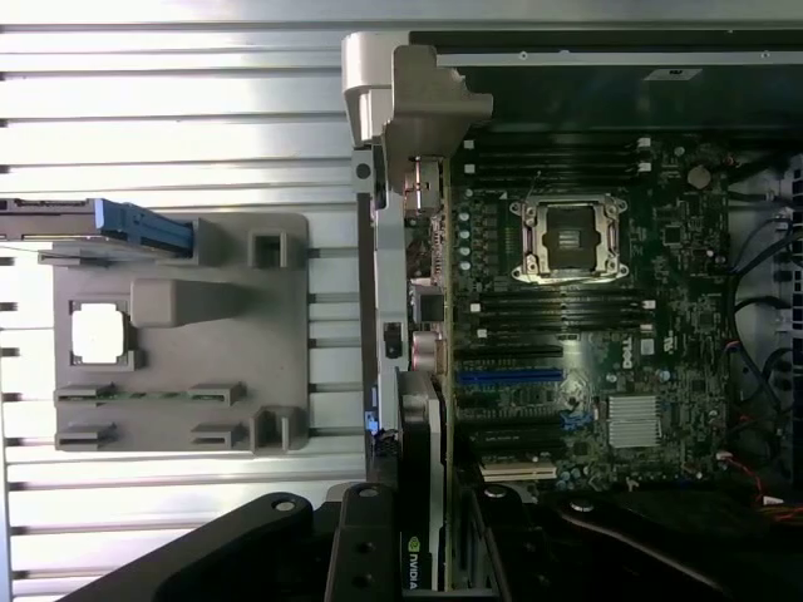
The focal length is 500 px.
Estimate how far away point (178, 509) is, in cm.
44.0
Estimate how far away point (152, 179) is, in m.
0.43
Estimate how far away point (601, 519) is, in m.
0.10
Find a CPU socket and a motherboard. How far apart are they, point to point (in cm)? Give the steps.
CPU socket: at (570, 232), depth ≈ 42.1 cm
Motherboard: at (584, 275), depth ≈ 42.3 cm
Offset across the image ≈ 3.8 cm
Depth offset = 42.3 - 42.1 = 0.2 cm
Straight-line distance = sqrt(offset across the image^2 + depth offset^2) = sqrt(3.8^2 + 0.2^2) = 3.8 cm
